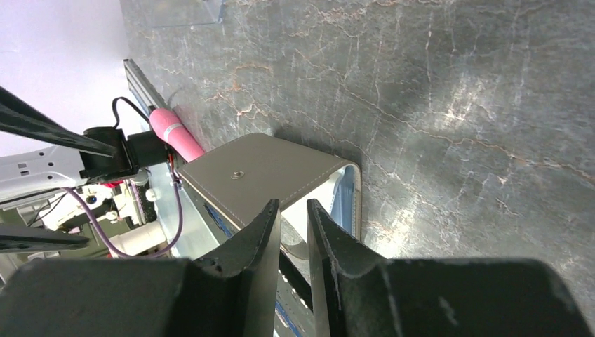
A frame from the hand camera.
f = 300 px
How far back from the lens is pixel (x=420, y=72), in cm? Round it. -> 14 cm
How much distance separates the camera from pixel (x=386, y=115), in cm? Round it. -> 16 cm
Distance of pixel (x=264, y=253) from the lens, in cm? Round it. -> 8 cm
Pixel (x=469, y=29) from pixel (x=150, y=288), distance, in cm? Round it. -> 14 cm
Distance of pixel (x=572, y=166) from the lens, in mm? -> 105 mm
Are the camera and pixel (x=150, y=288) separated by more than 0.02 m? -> yes
